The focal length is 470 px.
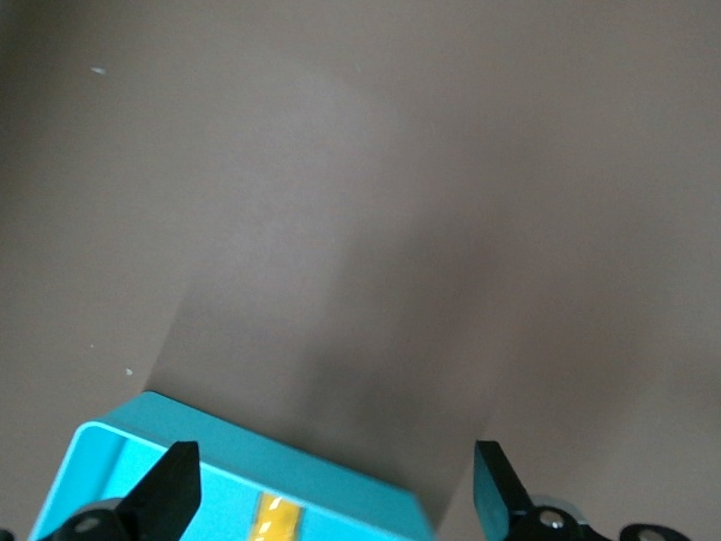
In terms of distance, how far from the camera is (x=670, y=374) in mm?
494

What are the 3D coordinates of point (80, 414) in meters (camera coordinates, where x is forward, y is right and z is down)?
(0.455, -0.274, 0.141)

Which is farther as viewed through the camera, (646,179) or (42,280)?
(646,179)

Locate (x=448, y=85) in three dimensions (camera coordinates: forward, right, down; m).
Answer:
(0.452, 0.085, -0.180)

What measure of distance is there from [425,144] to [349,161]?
0.076 metres

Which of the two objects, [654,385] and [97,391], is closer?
[97,391]

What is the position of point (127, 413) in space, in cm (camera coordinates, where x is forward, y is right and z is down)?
(38.3, -19.2, 11.8)

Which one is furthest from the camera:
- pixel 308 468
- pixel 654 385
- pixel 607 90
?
pixel 654 385

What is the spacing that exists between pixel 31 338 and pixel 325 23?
16.18 inches

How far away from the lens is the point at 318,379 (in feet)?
1.537

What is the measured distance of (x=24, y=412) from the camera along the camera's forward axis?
1.479 feet

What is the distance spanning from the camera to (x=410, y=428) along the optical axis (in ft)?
1.574

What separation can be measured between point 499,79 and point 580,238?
0.179 metres

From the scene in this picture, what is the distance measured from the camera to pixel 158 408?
417mm

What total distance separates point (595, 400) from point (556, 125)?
291mm

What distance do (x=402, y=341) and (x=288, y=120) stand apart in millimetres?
243

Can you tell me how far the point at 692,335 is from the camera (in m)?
0.492

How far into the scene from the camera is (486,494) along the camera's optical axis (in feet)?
0.430

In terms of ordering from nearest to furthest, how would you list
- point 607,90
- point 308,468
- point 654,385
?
point 308,468 < point 607,90 < point 654,385

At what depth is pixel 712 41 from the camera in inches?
18.33

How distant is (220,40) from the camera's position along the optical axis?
0.434m

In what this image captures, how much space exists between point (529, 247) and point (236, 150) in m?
0.305

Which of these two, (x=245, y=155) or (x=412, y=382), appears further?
(x=412, y=382)
